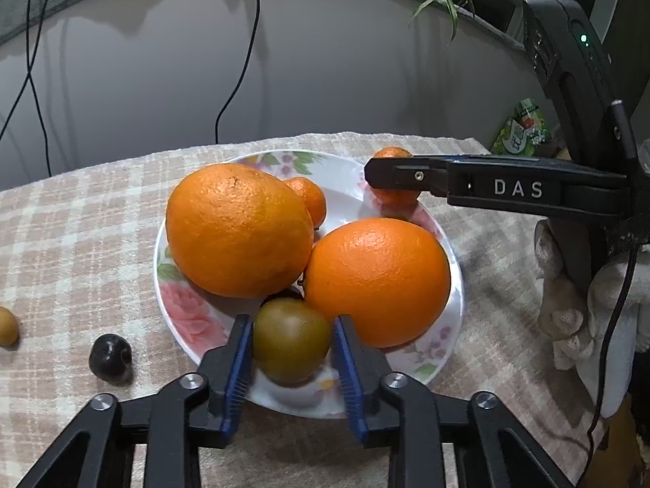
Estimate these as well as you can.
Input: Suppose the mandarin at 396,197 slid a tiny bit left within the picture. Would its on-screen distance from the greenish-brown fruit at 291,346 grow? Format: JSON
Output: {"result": "no"}
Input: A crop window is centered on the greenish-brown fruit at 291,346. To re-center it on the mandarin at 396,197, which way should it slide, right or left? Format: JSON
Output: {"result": "right"}
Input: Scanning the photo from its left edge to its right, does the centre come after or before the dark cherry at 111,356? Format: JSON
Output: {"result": "after"}
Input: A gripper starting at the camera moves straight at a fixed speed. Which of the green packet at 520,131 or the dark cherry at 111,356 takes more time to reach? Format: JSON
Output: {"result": "the green packet"}
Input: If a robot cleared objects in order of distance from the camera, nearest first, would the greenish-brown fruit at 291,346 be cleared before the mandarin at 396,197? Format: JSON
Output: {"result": "yes"}
